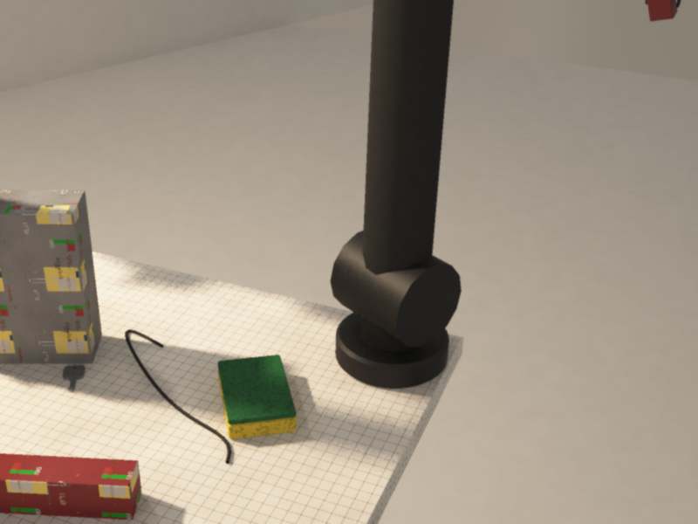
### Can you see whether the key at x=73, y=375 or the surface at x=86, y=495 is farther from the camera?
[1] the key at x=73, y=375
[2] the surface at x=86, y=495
1

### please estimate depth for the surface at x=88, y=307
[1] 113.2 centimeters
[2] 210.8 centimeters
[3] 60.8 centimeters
1

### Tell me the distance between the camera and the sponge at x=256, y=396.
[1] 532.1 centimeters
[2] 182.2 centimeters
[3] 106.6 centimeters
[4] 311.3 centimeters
3

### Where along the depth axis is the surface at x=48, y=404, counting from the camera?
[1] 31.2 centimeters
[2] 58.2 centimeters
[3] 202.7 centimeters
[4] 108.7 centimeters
4

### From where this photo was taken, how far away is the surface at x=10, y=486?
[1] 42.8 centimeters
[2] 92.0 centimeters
2

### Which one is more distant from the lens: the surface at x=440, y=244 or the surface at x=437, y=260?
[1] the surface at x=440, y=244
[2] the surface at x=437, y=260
1

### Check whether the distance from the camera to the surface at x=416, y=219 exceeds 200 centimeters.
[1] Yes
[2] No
2

